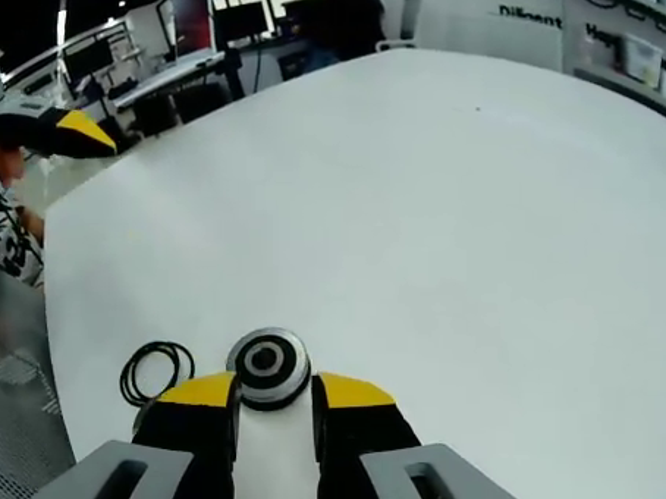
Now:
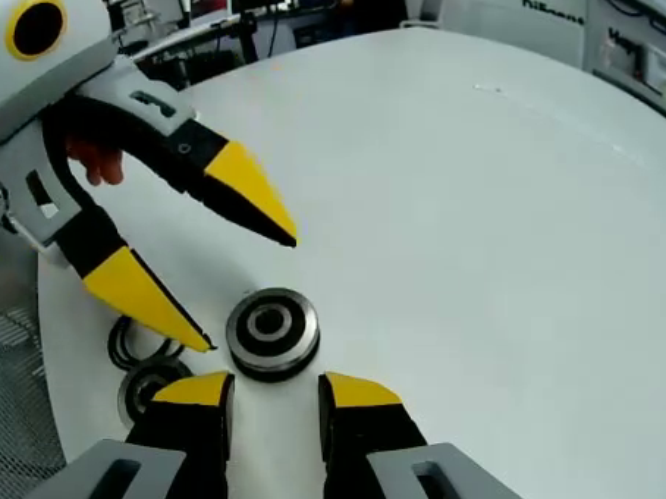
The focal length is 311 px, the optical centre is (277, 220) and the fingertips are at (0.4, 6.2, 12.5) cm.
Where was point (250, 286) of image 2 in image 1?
[245, 326]
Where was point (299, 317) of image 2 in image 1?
[291, 354]
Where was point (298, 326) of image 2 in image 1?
[290, 362]
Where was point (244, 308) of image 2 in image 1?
[241, 348]
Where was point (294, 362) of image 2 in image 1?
[287, 392]
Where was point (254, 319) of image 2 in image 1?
[251, 356]
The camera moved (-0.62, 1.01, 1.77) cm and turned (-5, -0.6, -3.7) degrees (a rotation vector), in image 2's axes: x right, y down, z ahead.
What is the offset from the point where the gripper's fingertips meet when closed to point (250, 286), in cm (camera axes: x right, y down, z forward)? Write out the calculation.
In image 1: (245, 326)
Lens distortion: small
With the camera's turn undone = (245, 326) rotated by (5, 0.6, 3.7) degrees = (243, 294)
Parallax in y = 294 − 286 = 8 px, too small to triangulate
Depth ≈ 17.6 cm
Right of the camera = (x − centre x) × depth / focal length = (250 − 277) × 17.6 / 311 = -1.5 cm
Down from the camera = (y − centre y) × depth / focal length = (286 − 220) × 17.6 / 311 = 3.7 cm
Offset = (right, down, depth) − fingertips = (-1.5, 3.7, 17.6) − (0.4, 6.2, 12.5) = (-1.9, -2.5, 5.1) cm
Would the fingertips close on that exact spot? no
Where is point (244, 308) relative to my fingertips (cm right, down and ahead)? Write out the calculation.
In image 1: (241, 348)
Lens distortion: small
With the camera's turn undone = (241, 348) rotated by (5, 0.6, 3.7) degrees = (238, 315)
Parallax in y = 315 − 308 = 7 px, too small to triangulate
Depth ≈ 14.4 cm
Right of the camera = (x − centre x) × depth / focal length = (244 − 277) × 14.4 / 311 = -1.5 cm
Down from the camera = (y − centre y) × depth / focal length = (308 − 220) × 14.4 / 311 = 4.1 cm
Offset = (right, down, depth) − fingertips = (-1.5, 4.1, 14.4) − (0.4, 6.2, 12.5) = (-1.9, -2.1, 1.9) cm
Would the fingertips close on that exact spot? no
